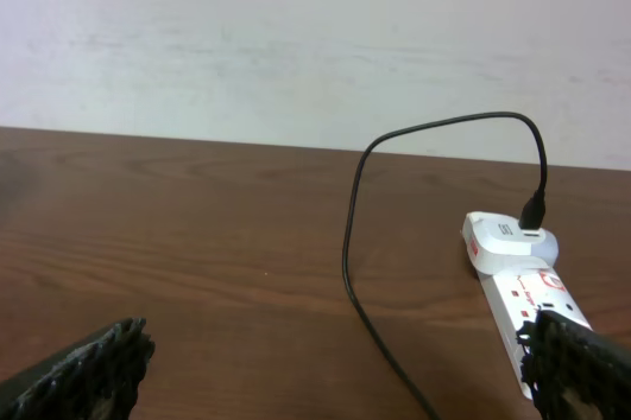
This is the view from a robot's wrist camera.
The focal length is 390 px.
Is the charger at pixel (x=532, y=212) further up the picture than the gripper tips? yes
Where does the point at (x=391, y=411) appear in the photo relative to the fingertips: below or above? below
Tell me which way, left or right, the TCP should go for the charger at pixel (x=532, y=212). right
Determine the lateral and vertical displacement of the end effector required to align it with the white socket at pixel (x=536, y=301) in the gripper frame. 15.8 cm to the right / 11.3 cm down
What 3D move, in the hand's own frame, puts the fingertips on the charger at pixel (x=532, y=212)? 17.9 cm to the right / 7.0 cm down / 23.6 cm forward
